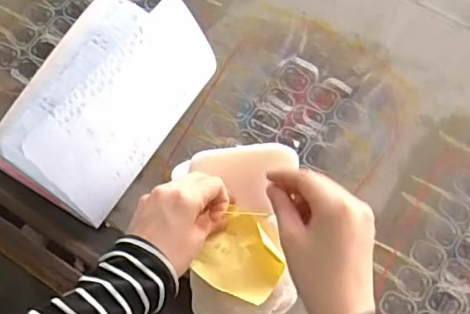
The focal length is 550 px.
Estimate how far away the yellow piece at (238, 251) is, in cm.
49.0
